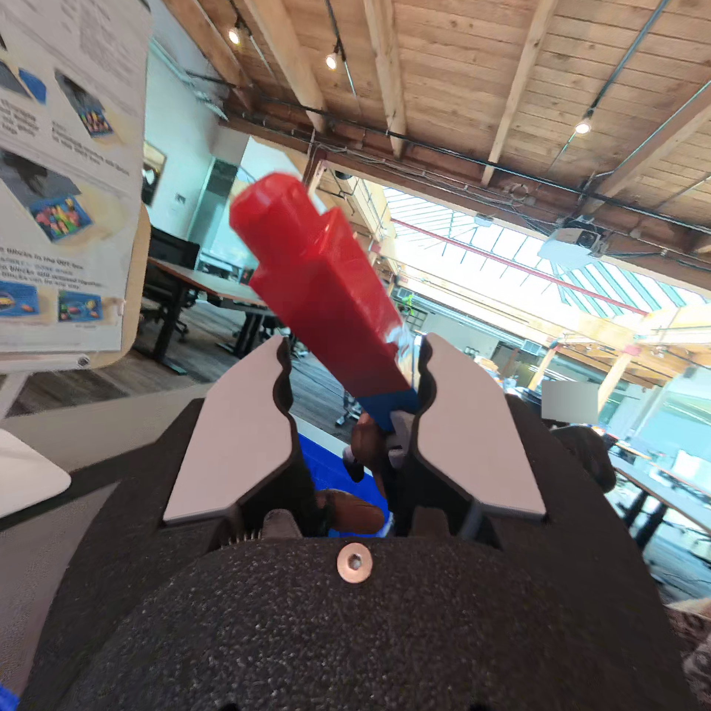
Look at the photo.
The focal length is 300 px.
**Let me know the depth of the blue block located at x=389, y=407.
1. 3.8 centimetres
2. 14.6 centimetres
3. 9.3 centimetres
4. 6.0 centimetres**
2

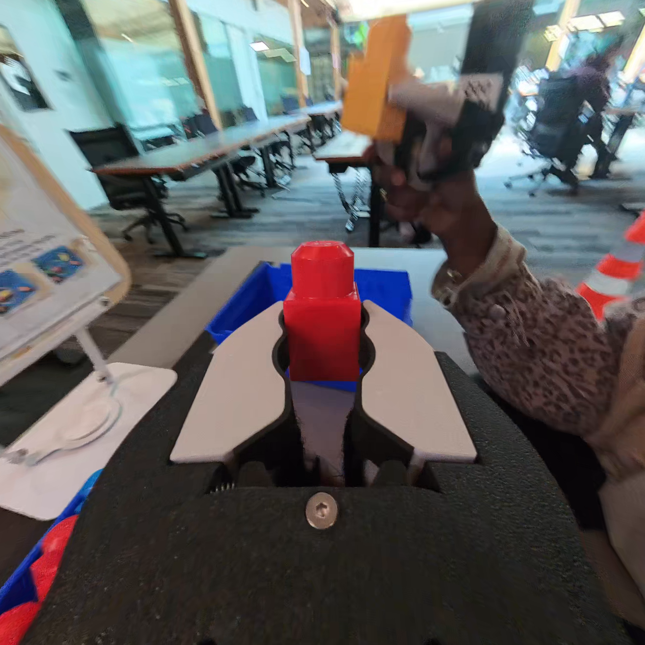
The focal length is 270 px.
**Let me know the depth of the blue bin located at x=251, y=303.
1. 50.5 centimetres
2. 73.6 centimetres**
1

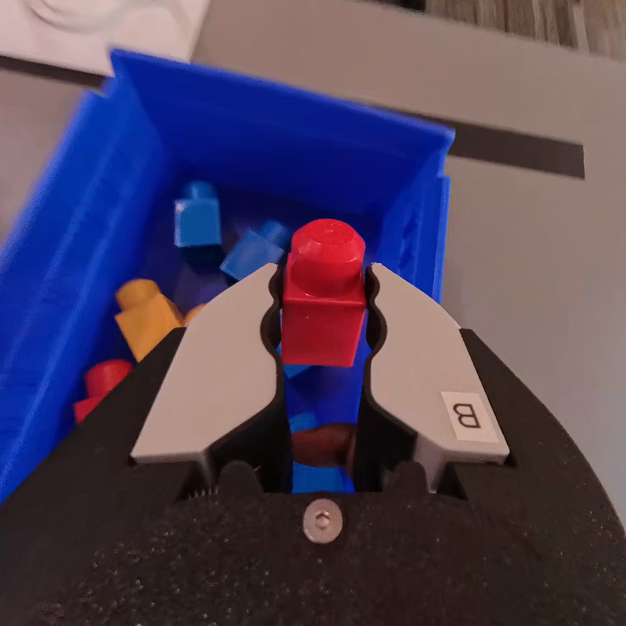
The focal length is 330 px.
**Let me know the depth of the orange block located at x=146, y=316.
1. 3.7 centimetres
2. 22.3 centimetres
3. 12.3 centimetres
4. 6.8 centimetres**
2

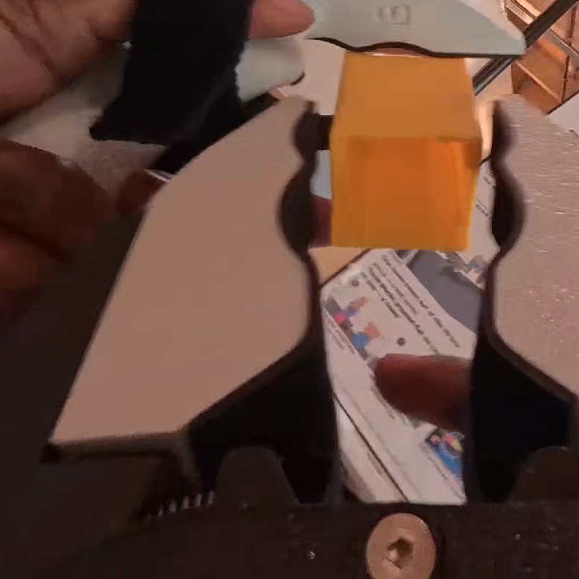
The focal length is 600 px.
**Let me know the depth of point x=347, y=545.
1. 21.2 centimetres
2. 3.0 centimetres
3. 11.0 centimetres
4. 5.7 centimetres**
4

